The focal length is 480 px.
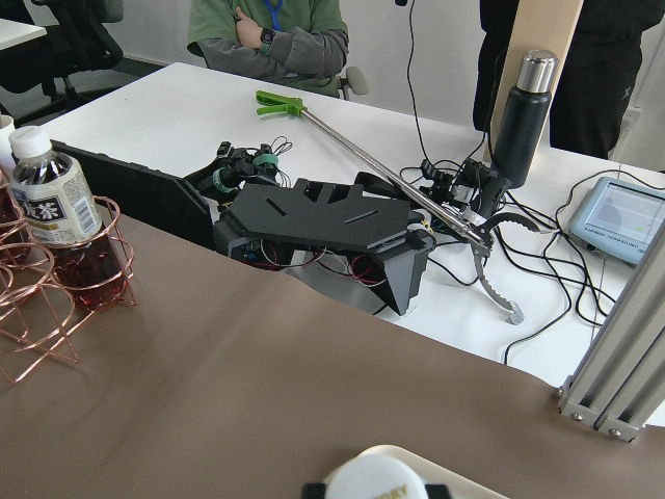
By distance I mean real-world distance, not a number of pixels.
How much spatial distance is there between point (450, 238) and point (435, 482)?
467mm

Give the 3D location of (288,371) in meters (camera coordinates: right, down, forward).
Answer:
(-0.046, 0.126, 0.489)

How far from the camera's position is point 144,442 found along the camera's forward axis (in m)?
0.434

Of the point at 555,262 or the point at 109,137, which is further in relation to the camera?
the point at 109,137

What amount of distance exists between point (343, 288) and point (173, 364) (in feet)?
0.958

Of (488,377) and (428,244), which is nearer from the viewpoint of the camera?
(488,377)

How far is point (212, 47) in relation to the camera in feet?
4.676

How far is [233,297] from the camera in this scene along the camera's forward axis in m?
0.564

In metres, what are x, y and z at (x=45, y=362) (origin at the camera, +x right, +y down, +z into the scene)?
(-0.300, 0.119, 0.498)

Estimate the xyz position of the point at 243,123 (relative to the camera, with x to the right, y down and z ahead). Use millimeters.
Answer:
(-209, -289, 1113)

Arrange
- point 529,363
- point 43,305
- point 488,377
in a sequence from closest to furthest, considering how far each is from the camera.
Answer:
1. point 488,377
2. point 43,305
3. point 529,363

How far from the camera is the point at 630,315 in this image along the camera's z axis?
36.8 centimetres

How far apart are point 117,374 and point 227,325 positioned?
118mm

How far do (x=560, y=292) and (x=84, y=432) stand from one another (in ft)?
2.103

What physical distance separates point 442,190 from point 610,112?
812 millimetres

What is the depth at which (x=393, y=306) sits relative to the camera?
0.671 meters

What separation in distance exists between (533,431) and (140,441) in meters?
0.358

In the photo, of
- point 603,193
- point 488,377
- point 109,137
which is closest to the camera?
point 488,377

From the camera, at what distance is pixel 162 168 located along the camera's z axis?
96.5cm

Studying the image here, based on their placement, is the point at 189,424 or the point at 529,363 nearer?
the point at 189,424

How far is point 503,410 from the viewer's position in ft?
1.500

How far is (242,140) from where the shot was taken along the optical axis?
1050 mm

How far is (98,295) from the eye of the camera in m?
0.532
